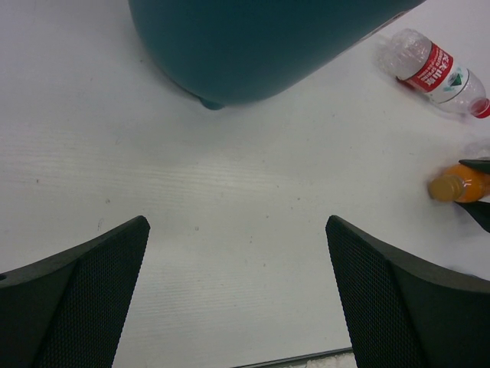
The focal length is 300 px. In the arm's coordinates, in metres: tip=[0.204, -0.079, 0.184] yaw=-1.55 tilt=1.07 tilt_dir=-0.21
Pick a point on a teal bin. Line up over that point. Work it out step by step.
Teal bin: at (230, 51)
Spot straight below the gripper: (172, 237)
Error right in the image ≈ 0.012 m
Error up in the image ≈ 0.131 m
Image right, in the arm's axes = (cos(yaw), sin(yaw)) = (cos(-1.55), sin(-1.55)) = (0.021, -1.000)
Image up, in the arm's axes = (-sin(yaw), cos(yaw)) = (1.000, 0.021)
Move = error right × image right + error up × image up = 0.012 × (0.021, -1.000) + 0.131 × (1.000, 0.021) = (0.131, -0.009) m
New position = tip + move = (0.204, -0.079) + (0.131, -0.009) = (0.335, -0.088) m
Distance to move = √(0.131² + (-0.009)²) = 0.131 m
Lined up before moving (within 0.02 m)? 0.131 ≥ 0.02, so no
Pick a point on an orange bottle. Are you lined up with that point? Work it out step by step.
Orange bottle: at (463, 184)
Spot straight below the gripper: (172, 237)
Error right in the image ≈ 0.418 m
Error up in the image ≈ 0.080 m
Image right, in the arm's axes = (cos(yaw), sin(yaw)) = (cos(-1.55), sin(-1.55)) = (0.021, -1.000)
Image up, in the arm's axes = (-sin(yaw), cos(yaw)) = (1.000, 0.021)
Move = error right × image right + error up × image up = 0.418 × (0.021, -1.000) + 0.080 × (1.000, 0.021) = (0.089, -0.416) m
New position = tip + move = (0.204, -0.079) + (0.089, -0.416) = (0.293, -0.495) m
Distance to move = √(0.089² + (-0.416)²) = 0.425 m
Lined up (within 0.02 m)? 0.425 ≥ 0.02, so no
